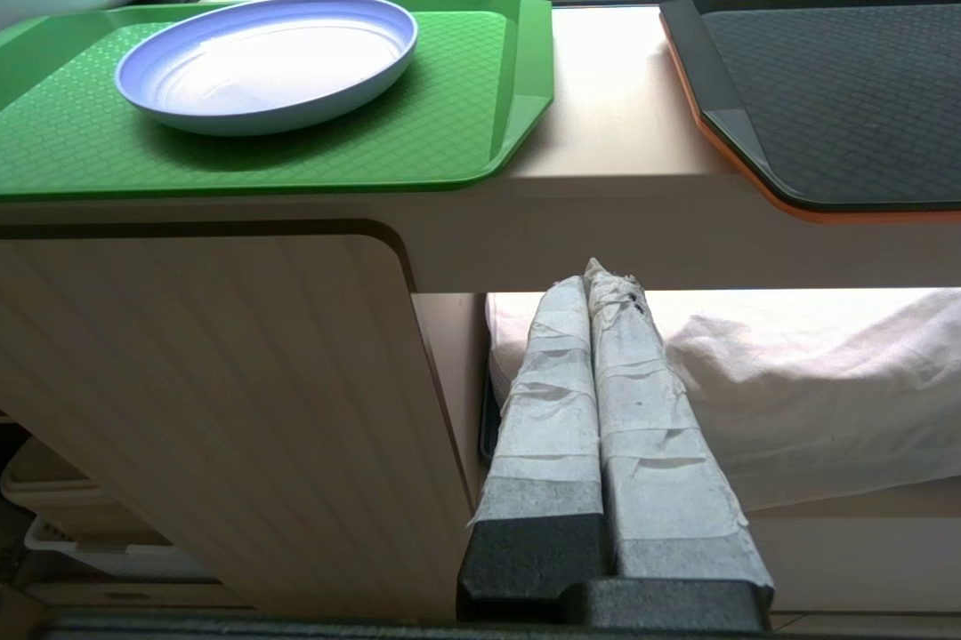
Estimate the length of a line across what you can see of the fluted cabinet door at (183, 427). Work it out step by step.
Real span ~ 39.7 cm
Opposite edges: (26, 427), (448, 427)
Span in pixels = 448 - 26 = 422 px
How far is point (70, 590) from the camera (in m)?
0.963
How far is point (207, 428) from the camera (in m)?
0.529
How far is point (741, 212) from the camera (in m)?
0.328
